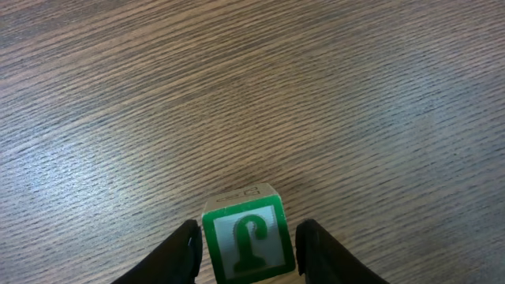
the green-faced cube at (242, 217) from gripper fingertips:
9 millimetres.
